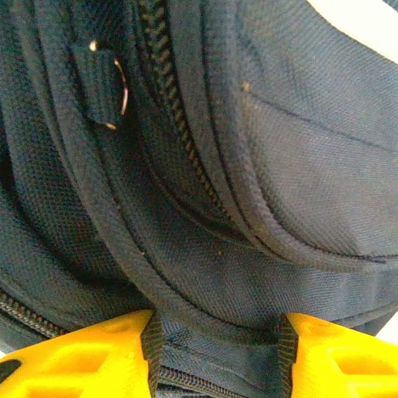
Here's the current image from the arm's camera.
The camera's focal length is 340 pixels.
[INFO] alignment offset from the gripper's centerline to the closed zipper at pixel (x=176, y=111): Left 1 cm; up 6 cm.
